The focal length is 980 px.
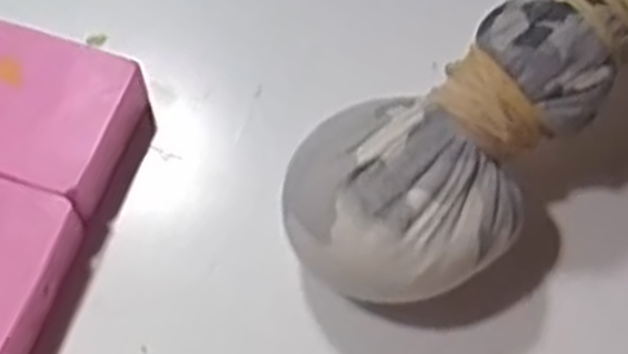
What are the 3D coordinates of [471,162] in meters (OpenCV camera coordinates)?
(0.038, -0.004, 0.237)

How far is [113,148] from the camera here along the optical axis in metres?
0.266

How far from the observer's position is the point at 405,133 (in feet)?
0.786

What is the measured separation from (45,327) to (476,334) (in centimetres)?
11.1

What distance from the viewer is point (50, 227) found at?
252 mm

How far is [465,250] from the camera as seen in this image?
23.4 centimetres

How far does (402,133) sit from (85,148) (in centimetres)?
8.5

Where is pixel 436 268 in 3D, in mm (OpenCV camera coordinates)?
(29, 22, 234)

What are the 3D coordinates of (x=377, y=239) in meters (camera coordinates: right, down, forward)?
(0.015, 0.015, 0.233)

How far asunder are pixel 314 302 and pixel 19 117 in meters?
0.093

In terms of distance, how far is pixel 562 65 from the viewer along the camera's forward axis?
0.776 ft

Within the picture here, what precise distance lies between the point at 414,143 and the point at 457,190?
15 mm

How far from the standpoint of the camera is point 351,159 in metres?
0.241

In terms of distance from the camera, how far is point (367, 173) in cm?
23.7

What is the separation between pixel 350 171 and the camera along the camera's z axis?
0.238 m

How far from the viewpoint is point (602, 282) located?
25.8cm
